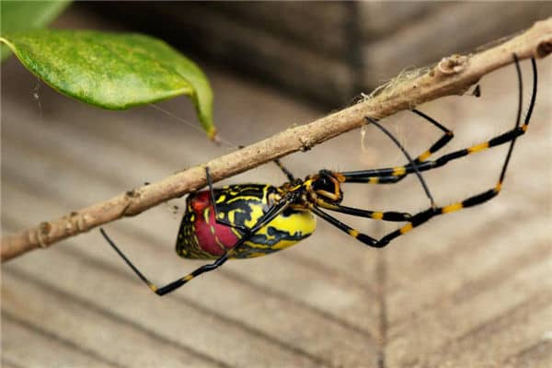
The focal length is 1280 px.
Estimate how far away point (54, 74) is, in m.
0.190
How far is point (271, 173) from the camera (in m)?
0.255
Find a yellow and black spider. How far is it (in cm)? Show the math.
Position in the image: (306, 199)
Opposite edges: (126, 261), (523, 132)
Apparent size = √((523 - 126)² + (261 - 132)²) = 417 px
Real size ≈ 6.8 cm
Depth = focal length · real size / apparent size = 1280 · 6.8 / 417 = 20.9 cm
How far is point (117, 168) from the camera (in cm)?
25.3
